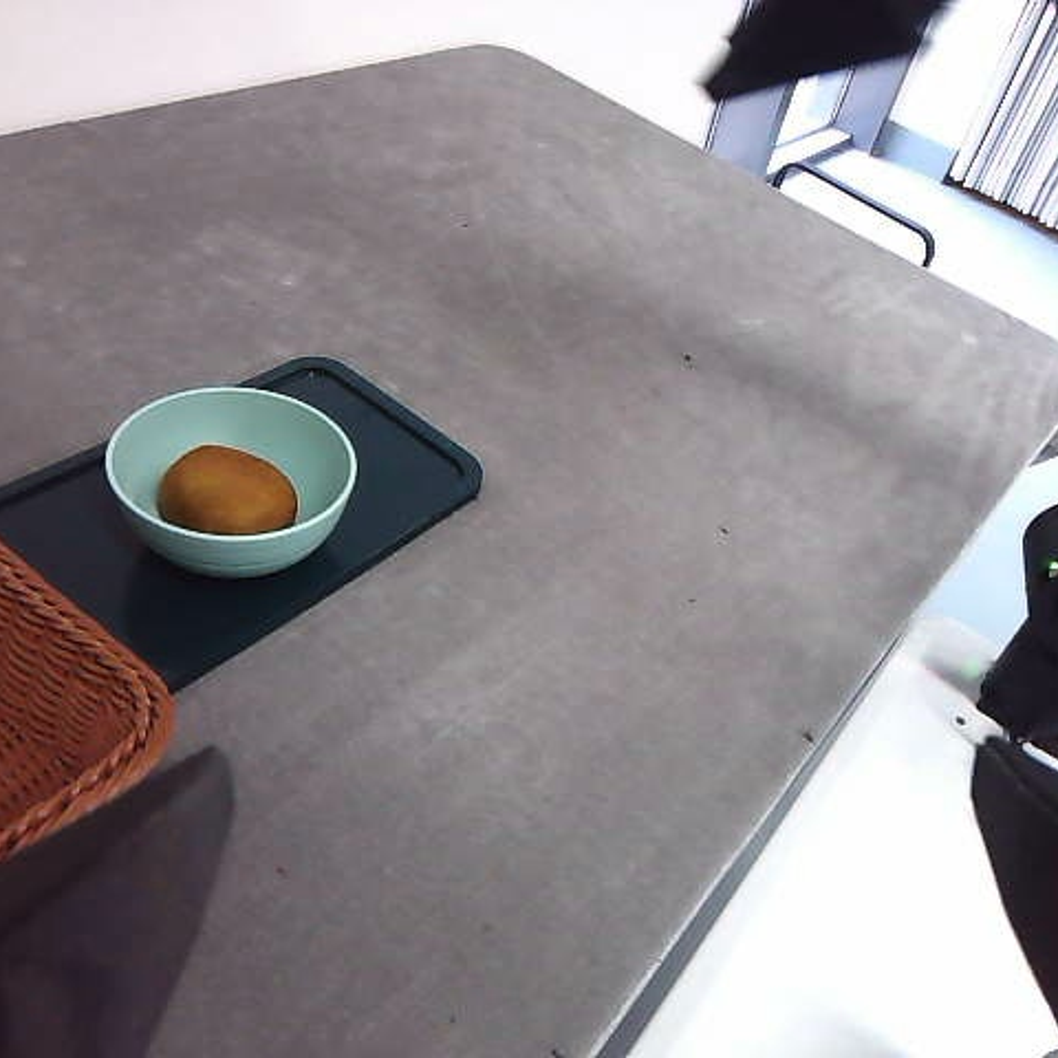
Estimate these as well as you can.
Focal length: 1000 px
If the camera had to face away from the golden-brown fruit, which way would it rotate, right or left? right
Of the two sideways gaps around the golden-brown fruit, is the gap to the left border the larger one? no
